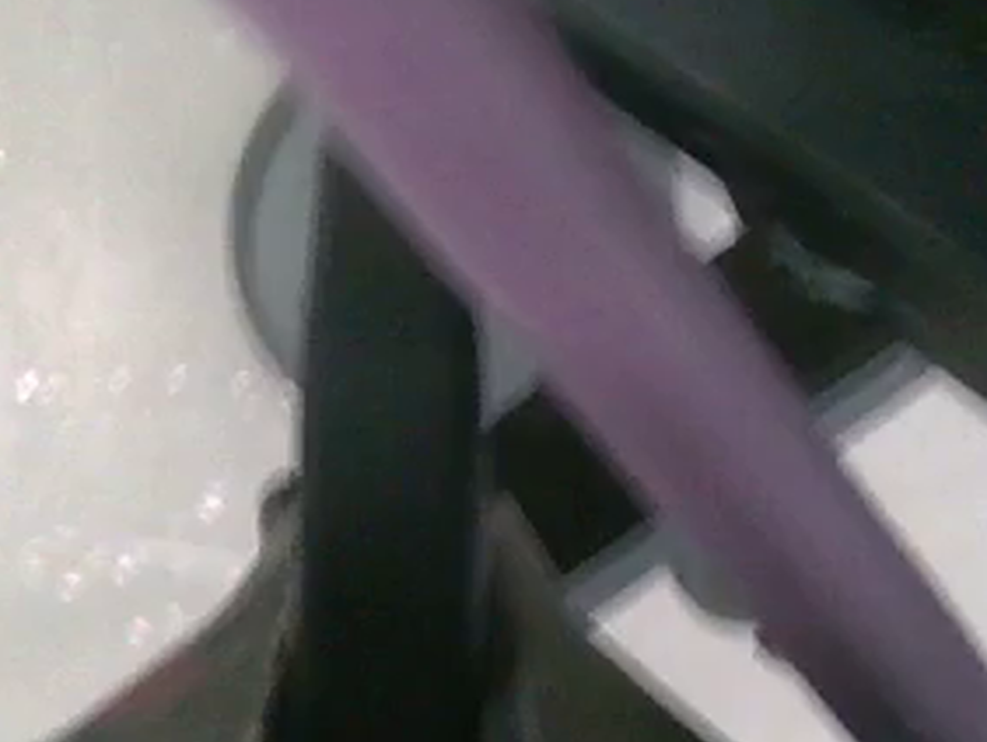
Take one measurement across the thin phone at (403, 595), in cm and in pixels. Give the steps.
True size ~ 1.3 cm
Edges: (303, 594), (474, 596)
Size in the image = sqrt((474 - 303)**2 + (596 - 594)**2) = 171 px
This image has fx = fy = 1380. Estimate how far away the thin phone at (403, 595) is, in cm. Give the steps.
Depth = focal length * true size / size in the image = 1380 * 1.3 / 171 = 10.5 cm
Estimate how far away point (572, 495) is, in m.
0.17
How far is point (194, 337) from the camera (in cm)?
33.8
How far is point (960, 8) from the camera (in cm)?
6.4
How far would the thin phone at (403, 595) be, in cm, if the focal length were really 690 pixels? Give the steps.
Depth = focal length * true size / size in the image = 690 * 1.3 / 171 = 5.2 cm
